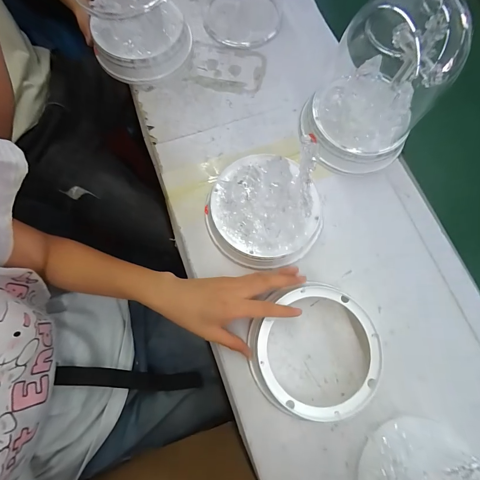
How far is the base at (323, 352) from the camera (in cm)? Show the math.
Edge pixels: (315, 283), (315, 421)
True span ≈ 16.0 cm
Span in the image = 421 - 283 = 138 px
Focal length ≈ 280 px
Distance from the camera = focal length × true span / span in the image = 280 × 16.0 / 138 = 32.5 cm
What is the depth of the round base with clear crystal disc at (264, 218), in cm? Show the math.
Edge pixels: (204, 211), (322, 211)
True span ≈ 14.9 cm
Span in the image = 322 - 204 = 118 px
Distance from the camera = focal length × true span / span in the image = 280 × 14.9 / 118 = 35.4 cm
